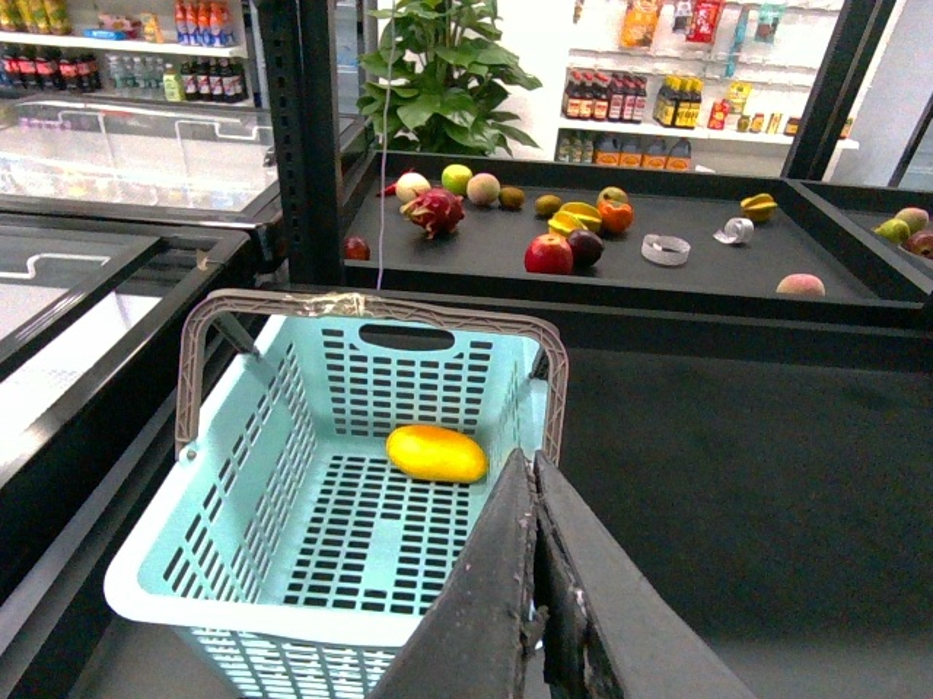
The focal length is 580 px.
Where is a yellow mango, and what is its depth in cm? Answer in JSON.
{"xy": [426, 452], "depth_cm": 67.1}
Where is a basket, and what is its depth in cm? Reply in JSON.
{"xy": [286, 549], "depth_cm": 59.8}
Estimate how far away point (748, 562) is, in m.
0.632
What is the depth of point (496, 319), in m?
0.428
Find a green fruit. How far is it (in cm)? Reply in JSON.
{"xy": [895, 229], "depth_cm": 143.0}
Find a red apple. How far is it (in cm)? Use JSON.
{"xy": [548, 255], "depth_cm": 114.6}
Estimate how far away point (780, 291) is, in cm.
113.1
